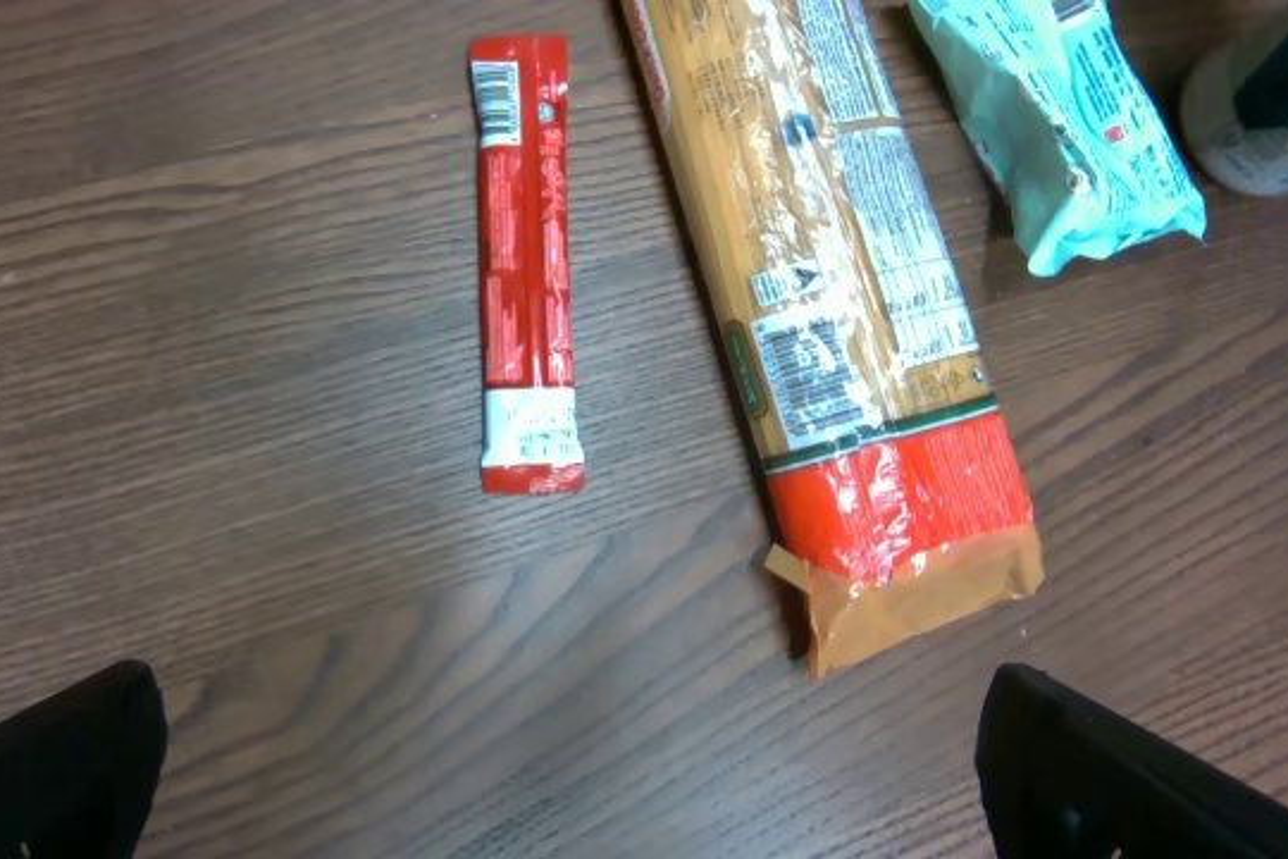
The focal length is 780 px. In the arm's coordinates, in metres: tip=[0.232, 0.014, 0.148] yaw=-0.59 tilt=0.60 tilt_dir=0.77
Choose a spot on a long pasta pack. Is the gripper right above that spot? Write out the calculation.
Long pasta pack: pixel (900, 497)
Spot straight below the gripper: (485, 597)
Error right in the picture ≈ 0.128 m
Error up in the picture ≈ 0.033 m
Picture right, in the arm's axes = (cos(yaw), sin(yaw)) = (cos(-0.59), sin(-0.59)) = (0.831, -0.556)
Picture up, in the arm's axes = (-sin(yaw), cos(yaw)) = (0.556, 0.831)
Move = error right × picture right + error up × picture up = 0.128 × (0.831, -0.556) + 0.033 × (0.556, 0.831) = (0.125, -0.044) m
Target = tip + move = (0.232, 0.014) + (0.125, -0.044) = (0.357, -0.030) m
Distance to move = √(0.125² + (-0.044)²) = 0.133 m
Lined up (within 0.02 m)? 0.133 ≥ 0.02, so no
